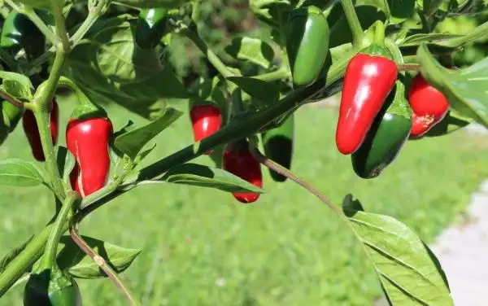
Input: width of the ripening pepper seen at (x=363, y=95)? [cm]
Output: 2.4 cm
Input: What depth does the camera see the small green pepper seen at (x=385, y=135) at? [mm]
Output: 590 mm
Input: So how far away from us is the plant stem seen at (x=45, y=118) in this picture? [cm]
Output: 57.8 cm
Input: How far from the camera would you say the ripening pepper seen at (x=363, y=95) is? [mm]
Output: 559 mm
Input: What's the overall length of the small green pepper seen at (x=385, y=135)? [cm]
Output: 5.7 cm
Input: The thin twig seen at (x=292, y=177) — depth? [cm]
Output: 64.1 cm
